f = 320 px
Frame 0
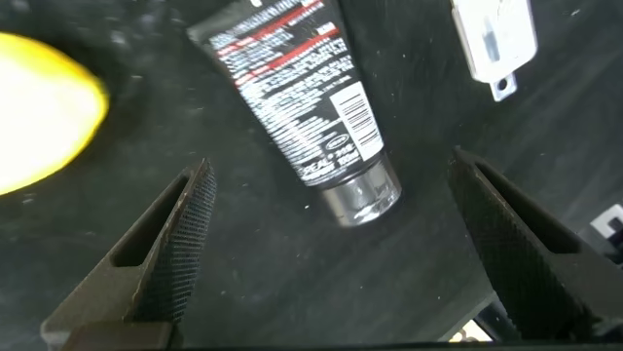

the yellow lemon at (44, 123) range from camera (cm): 12.0
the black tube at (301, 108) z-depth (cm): 15.7
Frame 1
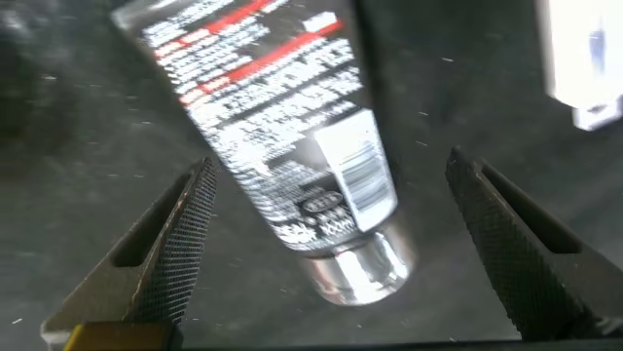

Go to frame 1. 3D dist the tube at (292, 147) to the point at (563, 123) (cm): 12.5
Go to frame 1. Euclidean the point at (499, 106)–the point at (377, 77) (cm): 5.6
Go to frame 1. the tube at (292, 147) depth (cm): 10.3
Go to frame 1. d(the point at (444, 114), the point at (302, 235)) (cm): 8.0
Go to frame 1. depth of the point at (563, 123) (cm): 13.9
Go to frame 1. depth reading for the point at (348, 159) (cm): 10.2
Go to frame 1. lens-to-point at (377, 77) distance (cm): 12.3
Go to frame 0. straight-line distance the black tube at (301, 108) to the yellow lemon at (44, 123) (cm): 10.6
